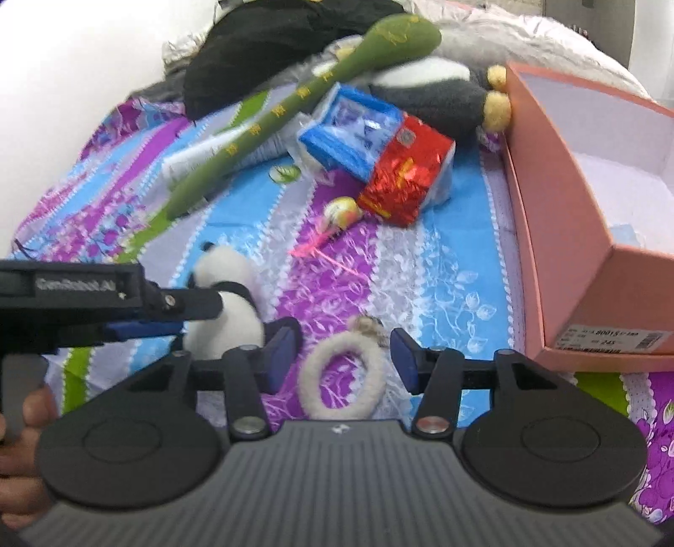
Between the point at [199, 14] and the point at [448, 294], which is at greater depth?

The point at [199, 14].

Compute the depth of the point at [113, 347] in camera coordinates.

22.9 centimetres.

What's the depth to the point at [319, 109]?

30.4 centimetres.

Could you estimate how far the point at [338, 98] is from the camera?

29.6 centimetres.

Which one is less deep in the scene, the point at [118, 282] or the point at [386, 286]?

The point at [118, 282].

